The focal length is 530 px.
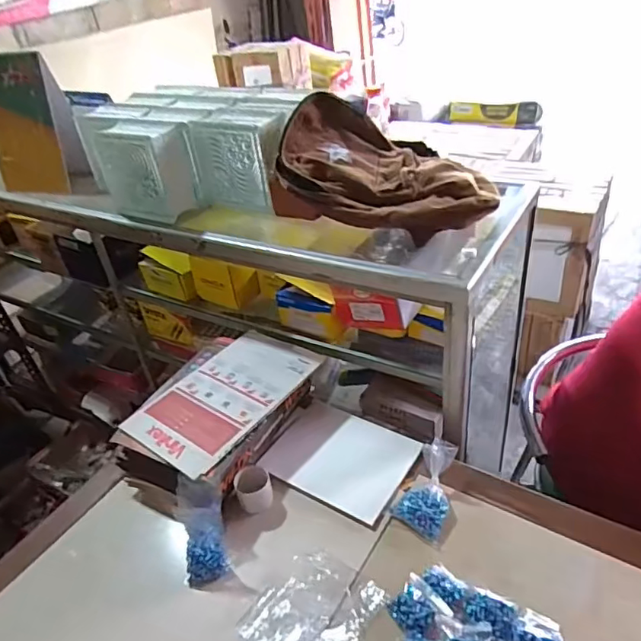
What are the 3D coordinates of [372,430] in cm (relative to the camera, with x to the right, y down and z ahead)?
(9.9, 20.9, 101.9)

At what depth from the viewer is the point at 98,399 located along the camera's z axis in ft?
6.618

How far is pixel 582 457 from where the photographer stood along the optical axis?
111.3cm

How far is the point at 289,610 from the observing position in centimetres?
77.7

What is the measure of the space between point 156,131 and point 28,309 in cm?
122.9

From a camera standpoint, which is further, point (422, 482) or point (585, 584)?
point (422, 482)

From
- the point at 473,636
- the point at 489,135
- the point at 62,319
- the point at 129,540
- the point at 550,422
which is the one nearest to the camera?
the point at 473,636

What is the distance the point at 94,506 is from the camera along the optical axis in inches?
37.89

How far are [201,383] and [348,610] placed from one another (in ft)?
1.604

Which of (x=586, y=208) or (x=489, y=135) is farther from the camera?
(x=489, y=135)

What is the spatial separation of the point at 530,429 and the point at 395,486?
330 mm

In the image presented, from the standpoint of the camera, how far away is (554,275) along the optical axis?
1.871 metres

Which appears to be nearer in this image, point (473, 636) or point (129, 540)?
point (473, 636)

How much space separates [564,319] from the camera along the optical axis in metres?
1.935

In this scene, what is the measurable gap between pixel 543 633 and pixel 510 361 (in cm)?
74.7

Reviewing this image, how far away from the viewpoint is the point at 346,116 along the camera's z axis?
104.2 centimetres

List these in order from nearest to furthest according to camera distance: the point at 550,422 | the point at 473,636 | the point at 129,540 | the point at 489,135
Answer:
the point at 473,636 < the point at 129,540 < the point at 550,422 < the point at 489,135

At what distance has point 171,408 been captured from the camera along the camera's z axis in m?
0.997

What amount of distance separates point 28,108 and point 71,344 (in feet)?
3.224

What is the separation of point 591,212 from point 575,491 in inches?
38.43

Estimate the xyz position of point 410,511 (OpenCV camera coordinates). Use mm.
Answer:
(145, 308, 860)

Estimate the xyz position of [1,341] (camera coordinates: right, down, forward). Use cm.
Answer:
(-118.7, 7.8, 198.8)

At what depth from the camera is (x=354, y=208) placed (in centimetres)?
95.1
